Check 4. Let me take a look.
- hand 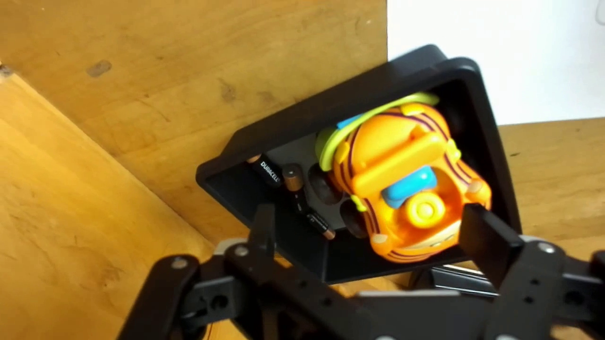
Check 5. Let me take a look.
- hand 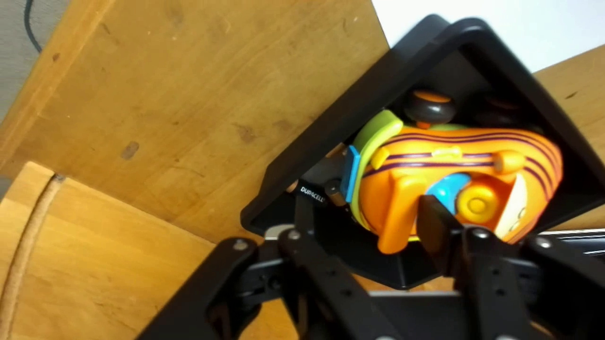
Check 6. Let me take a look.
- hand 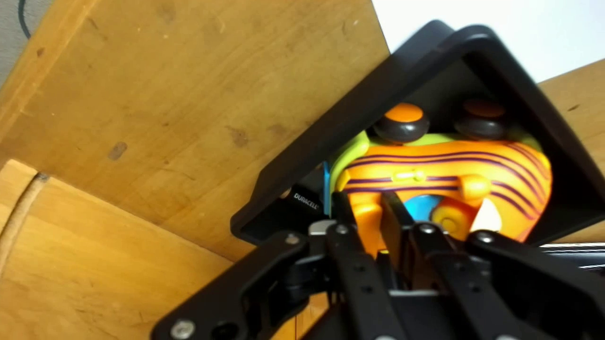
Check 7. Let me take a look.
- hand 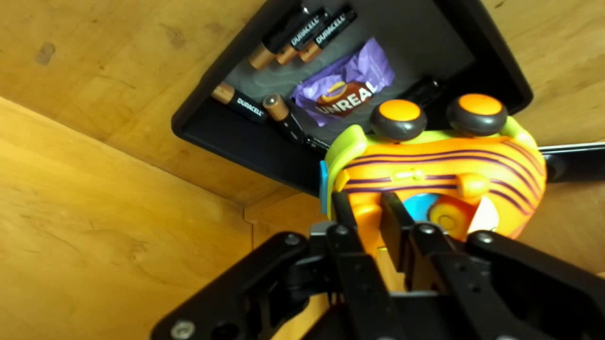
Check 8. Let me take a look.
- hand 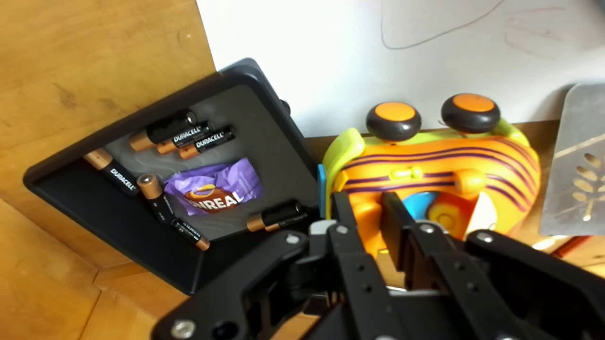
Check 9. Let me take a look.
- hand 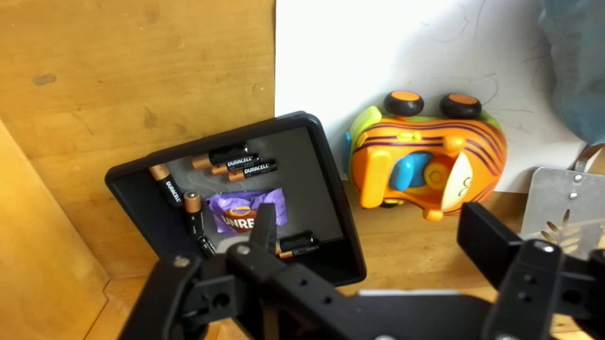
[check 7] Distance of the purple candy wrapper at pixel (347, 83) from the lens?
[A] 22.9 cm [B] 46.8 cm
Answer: [A]
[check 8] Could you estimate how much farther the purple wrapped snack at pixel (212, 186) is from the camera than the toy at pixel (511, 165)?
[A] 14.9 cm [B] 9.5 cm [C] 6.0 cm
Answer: [B]
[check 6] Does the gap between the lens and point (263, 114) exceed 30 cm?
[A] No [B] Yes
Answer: [A]
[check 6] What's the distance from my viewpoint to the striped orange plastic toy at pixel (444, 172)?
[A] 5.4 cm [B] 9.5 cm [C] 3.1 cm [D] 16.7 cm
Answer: [D]
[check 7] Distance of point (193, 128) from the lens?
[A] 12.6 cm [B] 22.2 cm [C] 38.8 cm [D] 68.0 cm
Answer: [B]
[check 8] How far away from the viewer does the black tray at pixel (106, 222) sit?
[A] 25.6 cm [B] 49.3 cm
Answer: [A]
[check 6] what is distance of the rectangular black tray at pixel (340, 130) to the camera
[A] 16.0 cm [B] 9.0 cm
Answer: [A]
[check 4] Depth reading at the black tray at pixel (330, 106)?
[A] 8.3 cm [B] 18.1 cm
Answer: [B]
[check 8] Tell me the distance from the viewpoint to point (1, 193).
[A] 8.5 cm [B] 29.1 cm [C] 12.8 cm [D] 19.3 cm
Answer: [B]
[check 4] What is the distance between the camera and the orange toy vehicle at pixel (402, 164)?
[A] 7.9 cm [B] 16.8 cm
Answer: [B]
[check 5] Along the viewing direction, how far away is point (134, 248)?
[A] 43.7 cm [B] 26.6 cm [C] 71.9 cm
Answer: [B]
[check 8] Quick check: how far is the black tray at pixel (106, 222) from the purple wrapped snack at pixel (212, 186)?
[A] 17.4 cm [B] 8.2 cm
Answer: [B]
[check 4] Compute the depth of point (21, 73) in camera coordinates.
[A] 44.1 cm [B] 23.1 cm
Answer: [B]
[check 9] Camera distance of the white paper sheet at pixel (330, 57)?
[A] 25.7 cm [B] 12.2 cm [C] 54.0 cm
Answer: [A]
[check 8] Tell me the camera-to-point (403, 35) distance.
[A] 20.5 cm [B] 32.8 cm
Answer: [A]
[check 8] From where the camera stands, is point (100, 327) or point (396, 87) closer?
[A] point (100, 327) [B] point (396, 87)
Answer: [B]
